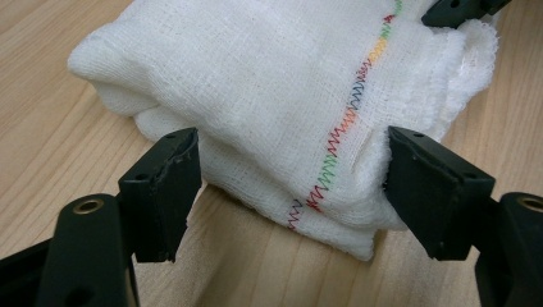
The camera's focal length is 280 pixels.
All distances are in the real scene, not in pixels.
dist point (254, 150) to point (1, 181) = 0.106 m
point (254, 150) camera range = 0.084 m
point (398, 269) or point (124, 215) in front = Point (124, 215)
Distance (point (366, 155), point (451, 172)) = 0.025 m
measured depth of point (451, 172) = 0.063 m
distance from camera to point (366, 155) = 0.085 m
